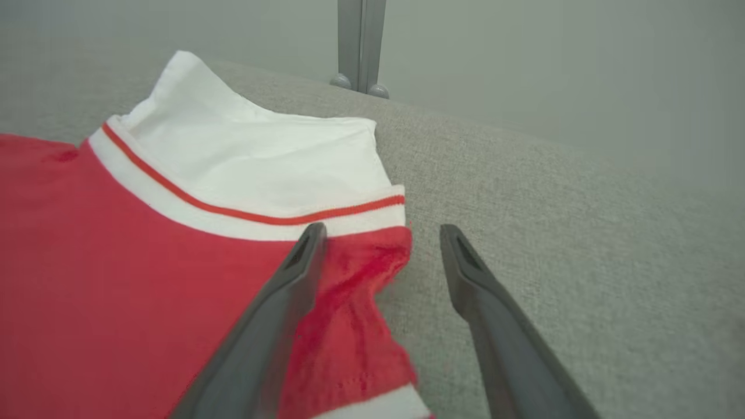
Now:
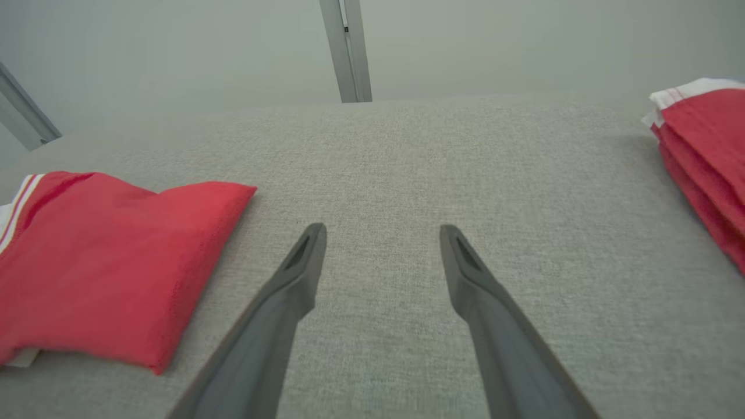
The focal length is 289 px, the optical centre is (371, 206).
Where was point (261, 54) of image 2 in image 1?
out of view
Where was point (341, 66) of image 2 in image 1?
[346, 24]
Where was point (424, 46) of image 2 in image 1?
[460, 31]
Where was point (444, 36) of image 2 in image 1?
[491, 26]
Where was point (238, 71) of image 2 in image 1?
out of view
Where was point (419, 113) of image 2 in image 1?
[437, 154]
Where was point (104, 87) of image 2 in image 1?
out of view
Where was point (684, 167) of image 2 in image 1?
out of view
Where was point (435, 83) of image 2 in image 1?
[459, 84]
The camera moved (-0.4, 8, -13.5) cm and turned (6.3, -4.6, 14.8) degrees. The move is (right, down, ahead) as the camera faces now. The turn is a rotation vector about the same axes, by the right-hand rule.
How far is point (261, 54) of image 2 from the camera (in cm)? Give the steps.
Same point in image 1: out of view, so can't triangulate
Depth by eye ≈ 63.5 cm
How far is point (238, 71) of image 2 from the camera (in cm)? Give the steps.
Same point in image 1: out of view, so can't triangulate
Depth by eye ≈ 66.7 cm
